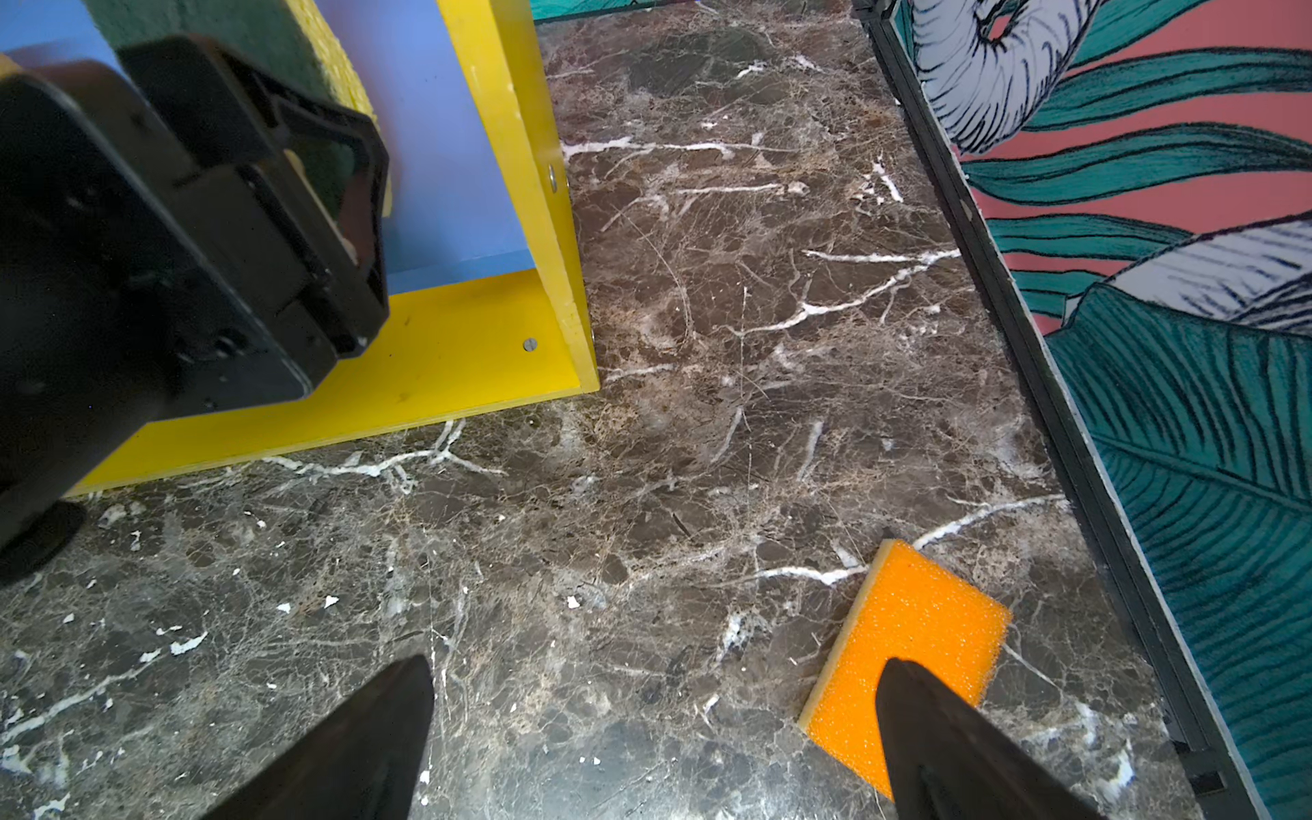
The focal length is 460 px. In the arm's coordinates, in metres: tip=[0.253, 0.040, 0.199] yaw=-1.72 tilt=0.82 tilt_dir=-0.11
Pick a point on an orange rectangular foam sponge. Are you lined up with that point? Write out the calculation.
Orange rectangular foam sponge: at (918, 616)
Where the gripper would land if lowered straight down: (660, 634)
Error right in the image ~ 0.143 m
Error up in the image ~ 0.008 m
Image right, in the arm's axes = (cos(yaw), sin(yaw)) = (cos(-1.72), sin(-1.72)) = (-0.149, -0.989)
Image up, in the arm's axes = (-sin(yaw), cos(yaw)) = (0.989, -0.149)
Move = error right * image right + error up * image up = 0.143 * (-0.149, -0.989) + 0.008 * (0.989, -0.149) = (-0.013, -0.143) m
Goal = tip + move = (0.253, 0.040) + (-0.013, -0.143) = (0.240, -0.103) m
Length of the move = sqrt((-0.013)**2 + (-0.143)**2) = 0.144 m
Lined up (within 0.02 m)? 0.144 >= 0.02, so no
